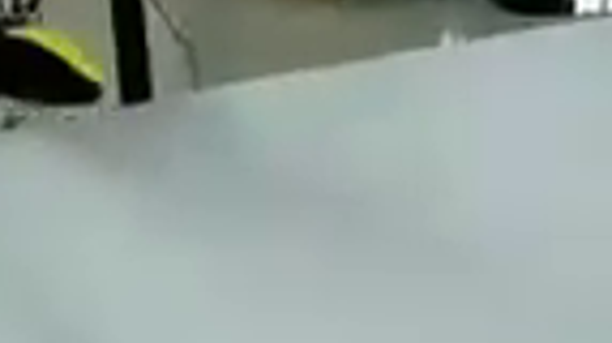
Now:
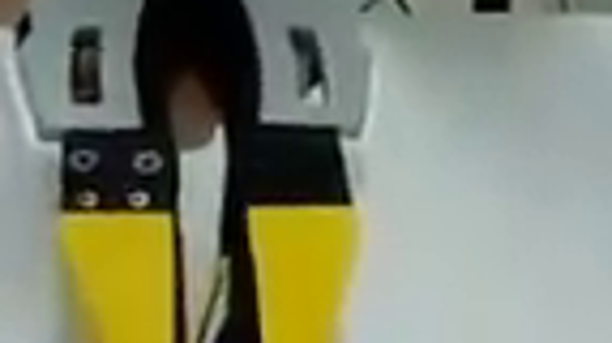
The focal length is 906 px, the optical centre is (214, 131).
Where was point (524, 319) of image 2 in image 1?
[195, 328]
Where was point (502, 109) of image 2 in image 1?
[156, 183]
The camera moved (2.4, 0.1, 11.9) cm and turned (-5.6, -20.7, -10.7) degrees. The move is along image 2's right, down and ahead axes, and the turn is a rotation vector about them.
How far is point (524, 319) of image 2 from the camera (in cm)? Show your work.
Match in image 1: (195, 328)
Lens distortion: too large to triangulate
Estimated depth ≈ 27.8 cm
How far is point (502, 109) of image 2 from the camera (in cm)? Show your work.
Match in image 1: (156, 183)
Lens distortion: too large to triangulate
Estimated depth ≈ 45.7 cm
